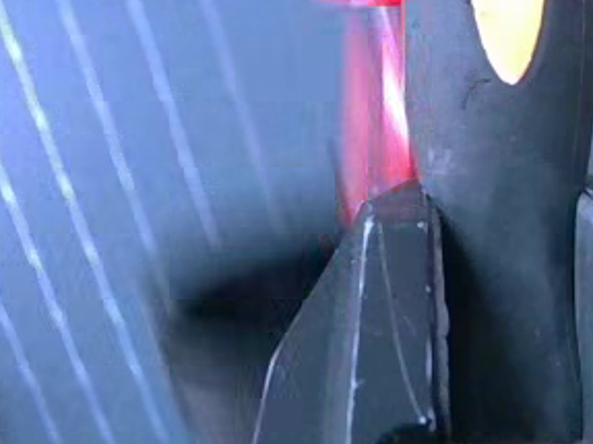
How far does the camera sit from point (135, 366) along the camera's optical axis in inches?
14.39

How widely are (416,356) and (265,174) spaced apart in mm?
231

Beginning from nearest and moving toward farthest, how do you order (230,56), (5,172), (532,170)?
(532,170) → (230,56) → (5,172)

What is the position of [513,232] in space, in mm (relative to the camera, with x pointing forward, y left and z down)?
(87, -24, 1)

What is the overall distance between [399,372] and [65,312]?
0.317 meters

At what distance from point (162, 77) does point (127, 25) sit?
21 millimetres

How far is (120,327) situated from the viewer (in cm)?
35.8

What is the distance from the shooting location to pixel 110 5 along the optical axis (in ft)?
0.944

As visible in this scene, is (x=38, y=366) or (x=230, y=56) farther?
(x=38, y=366)

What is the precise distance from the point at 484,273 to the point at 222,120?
214 millimetres

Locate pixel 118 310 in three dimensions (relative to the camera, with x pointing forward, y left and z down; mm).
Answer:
(354, 71, 35)

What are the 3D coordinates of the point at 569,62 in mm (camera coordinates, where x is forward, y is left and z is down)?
(87, -30, -18)

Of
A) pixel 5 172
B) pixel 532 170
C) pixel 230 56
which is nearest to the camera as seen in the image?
pixel 532 170

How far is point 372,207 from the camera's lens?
8.9cm

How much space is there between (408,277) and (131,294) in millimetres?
283

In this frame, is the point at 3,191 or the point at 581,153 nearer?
the point at 581,153

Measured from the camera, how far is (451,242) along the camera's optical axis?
0.295 ft

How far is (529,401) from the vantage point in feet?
0.284

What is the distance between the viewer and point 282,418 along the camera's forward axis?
0.225 feet

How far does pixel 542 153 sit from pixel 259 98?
203 mm

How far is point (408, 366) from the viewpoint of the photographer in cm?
6.7

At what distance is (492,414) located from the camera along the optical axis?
87 mm
